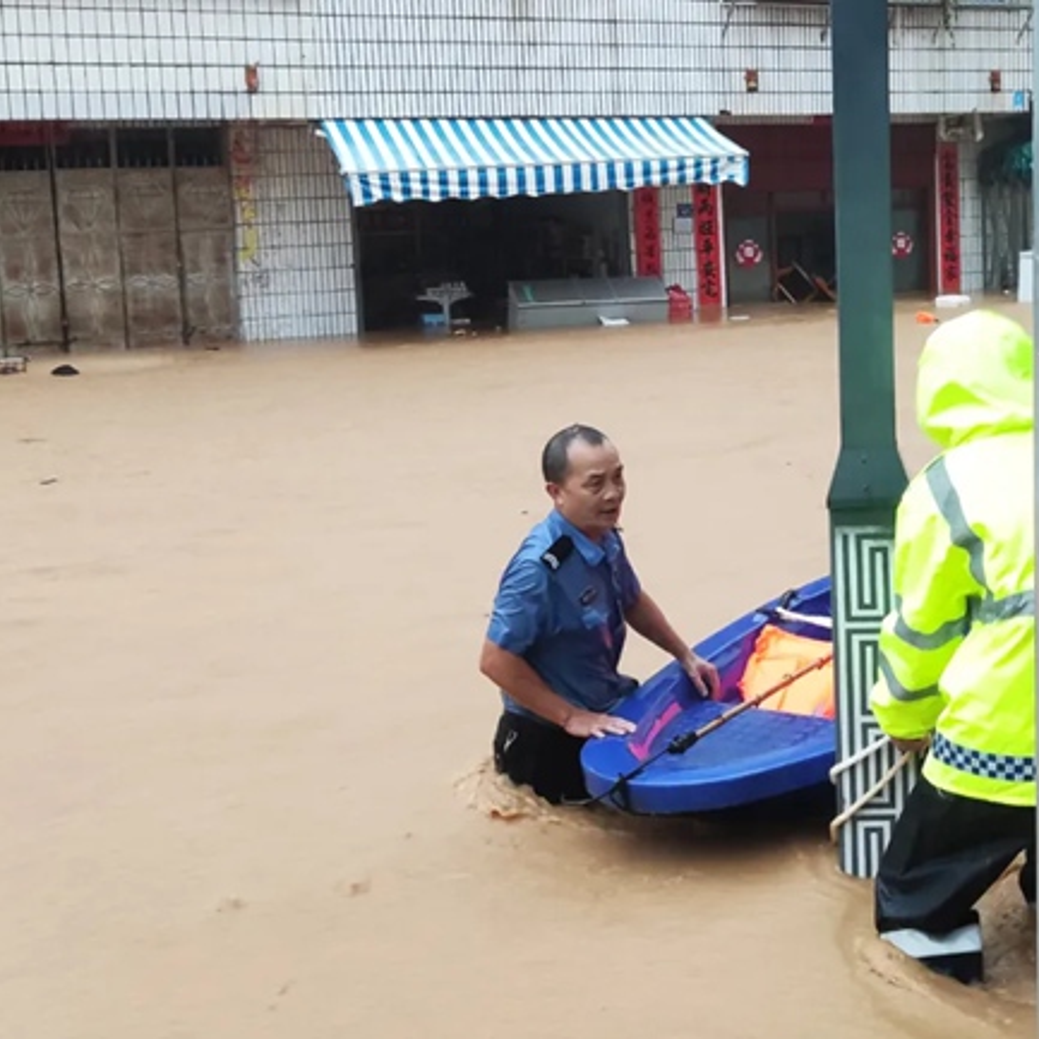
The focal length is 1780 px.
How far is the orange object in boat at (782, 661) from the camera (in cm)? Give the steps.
Edges: (739, 683), (834, 683)
Actual span ≈ 27.6 cm
Apparent span = 834 - 739 = 95 px
Distance from the camera = focal length × actual span / apparent span = 1780 × 27.6 / 95 = 517.1 cm
